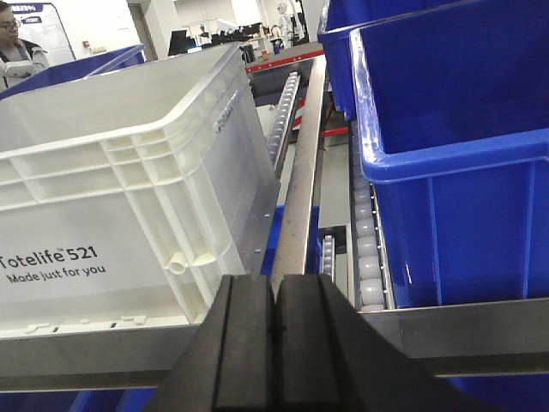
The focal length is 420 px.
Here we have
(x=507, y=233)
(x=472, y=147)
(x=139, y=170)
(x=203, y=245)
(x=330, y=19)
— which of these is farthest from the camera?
(x=330, y=19)

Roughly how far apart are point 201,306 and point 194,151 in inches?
6.31

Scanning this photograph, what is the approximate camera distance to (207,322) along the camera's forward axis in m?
0.094

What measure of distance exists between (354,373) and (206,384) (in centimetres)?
2.6

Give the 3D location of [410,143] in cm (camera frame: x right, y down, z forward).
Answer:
(21.4, -7.7, 66.8)

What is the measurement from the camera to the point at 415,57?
0.688m

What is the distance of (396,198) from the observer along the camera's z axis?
0.300 metres

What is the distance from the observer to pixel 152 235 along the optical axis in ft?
1.234

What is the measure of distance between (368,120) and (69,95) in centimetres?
47.0

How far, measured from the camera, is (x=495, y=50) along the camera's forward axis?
25.63 inches

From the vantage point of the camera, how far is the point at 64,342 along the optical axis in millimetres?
462

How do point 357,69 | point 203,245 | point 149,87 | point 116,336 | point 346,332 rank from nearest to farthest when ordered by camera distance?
point 346,332 → point 203,245 → point 116,336 → point 357,69 → point 149,87

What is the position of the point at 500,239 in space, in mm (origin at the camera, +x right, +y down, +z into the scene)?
(165, 34, 310)

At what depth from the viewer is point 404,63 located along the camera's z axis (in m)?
0.696

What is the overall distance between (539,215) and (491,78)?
1.489ft

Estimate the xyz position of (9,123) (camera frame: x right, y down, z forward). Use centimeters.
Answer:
(-38.7, -10.1, 61.9)

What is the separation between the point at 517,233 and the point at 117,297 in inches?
14.88

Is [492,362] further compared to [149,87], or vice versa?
[149,87]

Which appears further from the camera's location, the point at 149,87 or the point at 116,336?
the point at 149,87

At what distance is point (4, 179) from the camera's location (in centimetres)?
37.8

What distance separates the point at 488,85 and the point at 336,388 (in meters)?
0.716

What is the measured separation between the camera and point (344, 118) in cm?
83.8

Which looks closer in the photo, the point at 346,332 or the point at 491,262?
the point at 346,332
